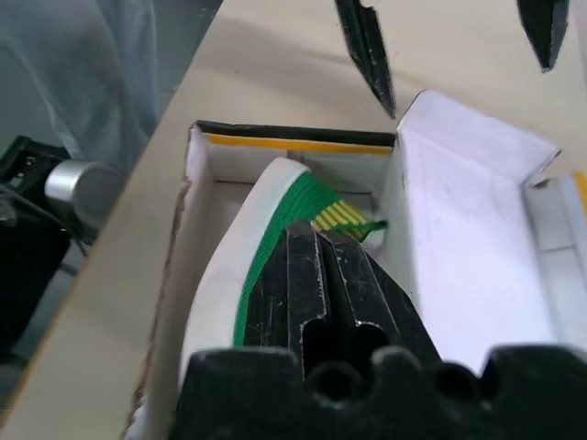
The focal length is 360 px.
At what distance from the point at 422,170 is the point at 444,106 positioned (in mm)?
42

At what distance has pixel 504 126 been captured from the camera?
219 millimetres

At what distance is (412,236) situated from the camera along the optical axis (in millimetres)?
181

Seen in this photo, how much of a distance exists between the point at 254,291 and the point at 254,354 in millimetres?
15

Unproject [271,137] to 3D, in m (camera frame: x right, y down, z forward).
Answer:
(-0.010, -0.047, 0.208)

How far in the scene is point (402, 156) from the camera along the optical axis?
20.6cm

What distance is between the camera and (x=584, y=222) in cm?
20.7

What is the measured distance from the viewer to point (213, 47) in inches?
13.23

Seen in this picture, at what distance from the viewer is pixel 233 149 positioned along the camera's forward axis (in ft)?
0.712

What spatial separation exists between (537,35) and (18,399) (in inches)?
12.73

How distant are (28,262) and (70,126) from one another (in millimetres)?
431

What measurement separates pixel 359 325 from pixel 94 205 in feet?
1.372

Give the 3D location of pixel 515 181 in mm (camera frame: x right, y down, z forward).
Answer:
(152, -25, 239)

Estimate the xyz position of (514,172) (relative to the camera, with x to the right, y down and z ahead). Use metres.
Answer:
(0.149, -0.030, 0.236)

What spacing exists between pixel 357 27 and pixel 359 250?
13.7cm

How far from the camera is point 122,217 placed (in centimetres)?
24.8

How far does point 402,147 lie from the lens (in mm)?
208

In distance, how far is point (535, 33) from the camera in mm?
166

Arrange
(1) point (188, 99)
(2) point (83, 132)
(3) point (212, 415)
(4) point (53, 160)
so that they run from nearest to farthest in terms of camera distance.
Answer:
1. (3) point (212, 415)
2. (1) point (188, 99)
3. (4) point (53, 160)
4. (2) point (83, 132)

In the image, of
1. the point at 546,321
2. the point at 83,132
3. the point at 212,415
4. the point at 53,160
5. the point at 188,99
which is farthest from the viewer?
the point at 83,132

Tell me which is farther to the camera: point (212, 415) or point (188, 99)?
point (188, 99)

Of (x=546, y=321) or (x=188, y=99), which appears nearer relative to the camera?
(x=546, y=321)

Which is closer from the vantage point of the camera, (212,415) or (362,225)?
(212,415)
